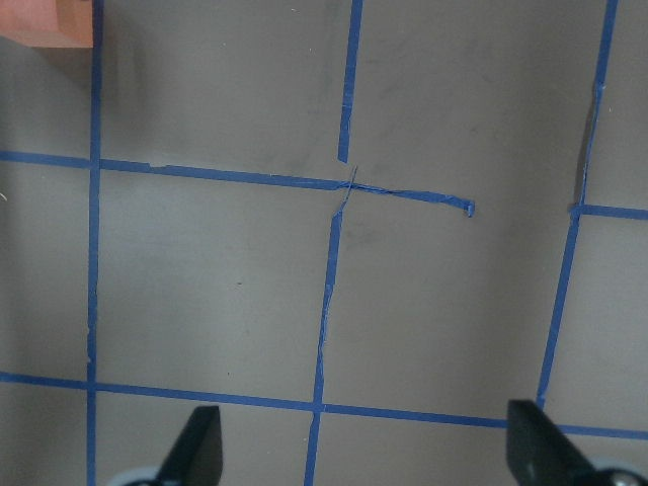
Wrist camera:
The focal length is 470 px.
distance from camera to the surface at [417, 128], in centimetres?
45.7 cm from the camera.

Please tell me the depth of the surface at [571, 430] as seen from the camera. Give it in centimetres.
I'd say 51.0 cm.

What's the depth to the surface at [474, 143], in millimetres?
Approximately 459 mm.

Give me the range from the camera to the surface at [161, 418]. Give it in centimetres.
The surface at [161, 418] sits about 51.4 cm away.

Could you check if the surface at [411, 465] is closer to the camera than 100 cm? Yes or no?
Yes.

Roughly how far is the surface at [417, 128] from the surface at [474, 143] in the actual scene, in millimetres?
roughly 58 mm

